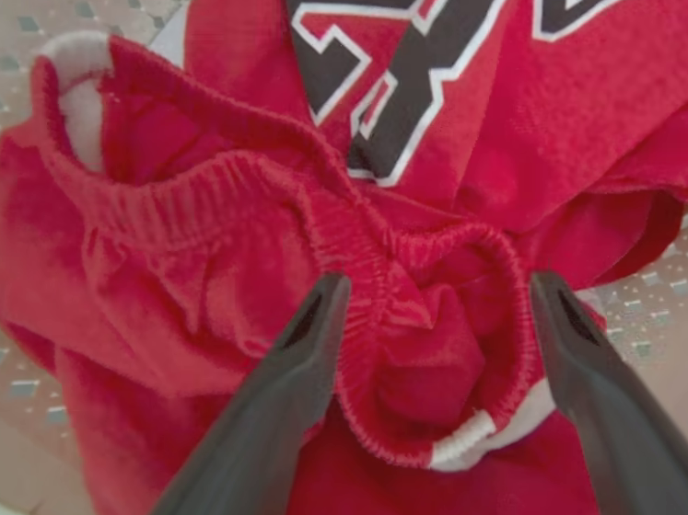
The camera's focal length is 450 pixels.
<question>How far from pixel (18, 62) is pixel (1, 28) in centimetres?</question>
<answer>1.1 cm</answer>
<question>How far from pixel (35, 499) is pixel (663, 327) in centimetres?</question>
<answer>17.9 cm</answer>
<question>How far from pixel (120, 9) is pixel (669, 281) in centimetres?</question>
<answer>20.9 cm</answer>
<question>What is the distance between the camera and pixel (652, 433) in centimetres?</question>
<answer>5.8 cm</answer>
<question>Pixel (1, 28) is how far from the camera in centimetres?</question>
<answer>14.0 cm</answer>
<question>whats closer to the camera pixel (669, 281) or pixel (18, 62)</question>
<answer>Pixel (669, 281)</answer>
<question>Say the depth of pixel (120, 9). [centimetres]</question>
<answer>16.8 cm</answer>
